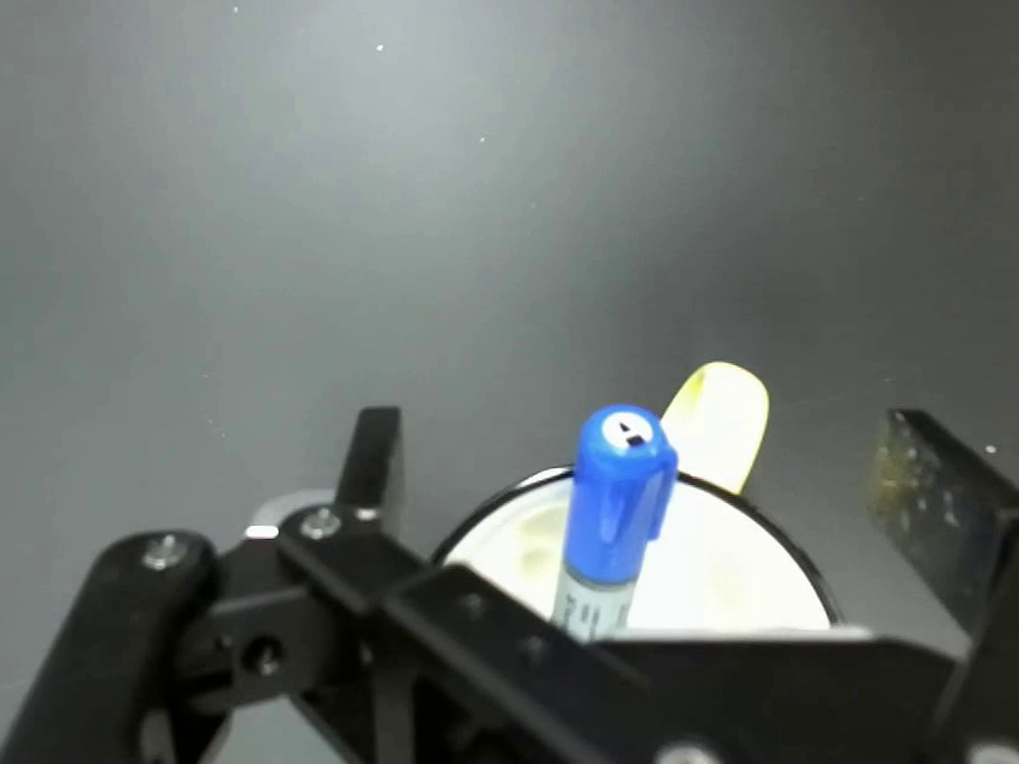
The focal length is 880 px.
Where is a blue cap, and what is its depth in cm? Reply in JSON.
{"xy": [625, 456], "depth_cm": 16.6}
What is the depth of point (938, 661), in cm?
9.3
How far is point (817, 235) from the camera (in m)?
0.284
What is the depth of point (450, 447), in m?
0.279
